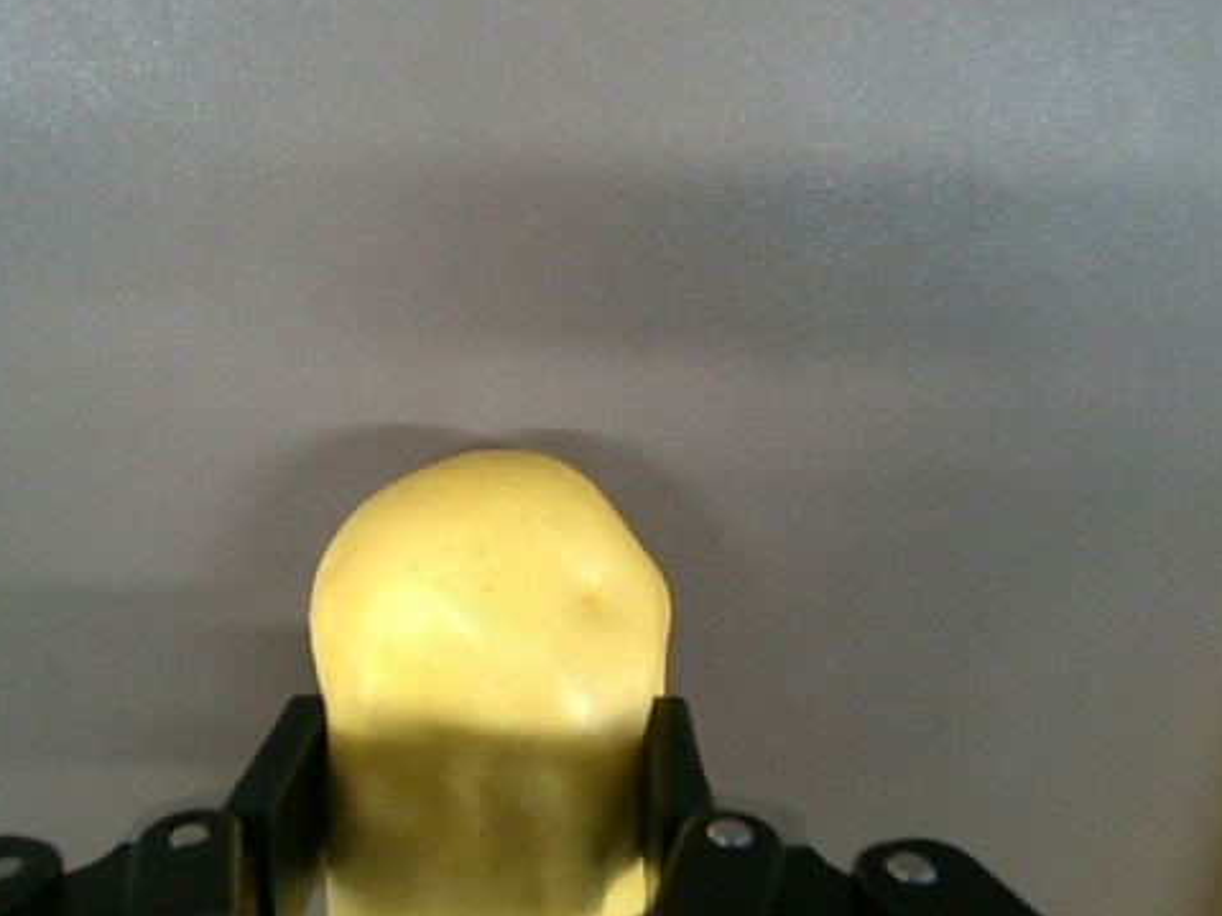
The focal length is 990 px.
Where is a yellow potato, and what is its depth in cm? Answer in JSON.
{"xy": [493, 611], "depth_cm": 14.0}
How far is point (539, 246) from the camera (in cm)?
15.9
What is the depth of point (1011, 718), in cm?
18.8
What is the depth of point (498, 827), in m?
0.139
